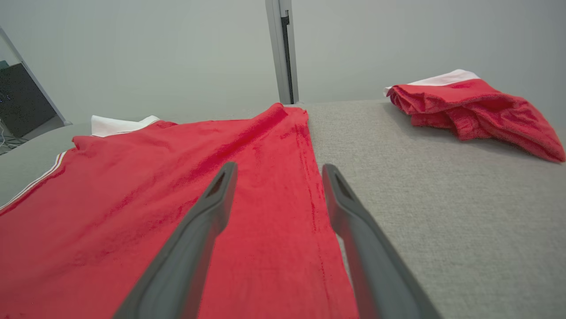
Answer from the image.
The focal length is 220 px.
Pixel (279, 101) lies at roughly 73 cm from the camera.
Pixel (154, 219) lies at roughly 20 cm from the camera.
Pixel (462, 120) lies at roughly 24 cm from the camera.
